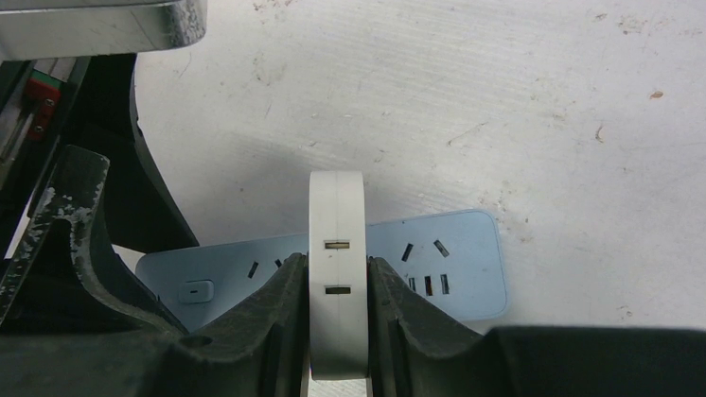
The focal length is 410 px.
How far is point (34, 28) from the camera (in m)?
0.076
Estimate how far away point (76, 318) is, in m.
0.139
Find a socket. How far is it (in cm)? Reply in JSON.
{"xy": [448, 260], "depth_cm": 18.4}
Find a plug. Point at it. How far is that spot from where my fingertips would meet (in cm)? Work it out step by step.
Where the fingertips would meet: pixel (336, 263), depth ≈ 14.9 cm
Plug: pixel (337, 214), depth ≈ 12.2 cm
Forward = object depth - fingertip depth = 12.2 - 14.9 = -2.7 cm
Right of the fingertips ≈ 0.1 cm
Down from the fingertips ≈ -1.8 cm
Distance = √(forward² + right² + down²) = √((-2.7)² + 0.1² + (-1.8)²) = 3.2 cm
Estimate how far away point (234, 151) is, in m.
0.234
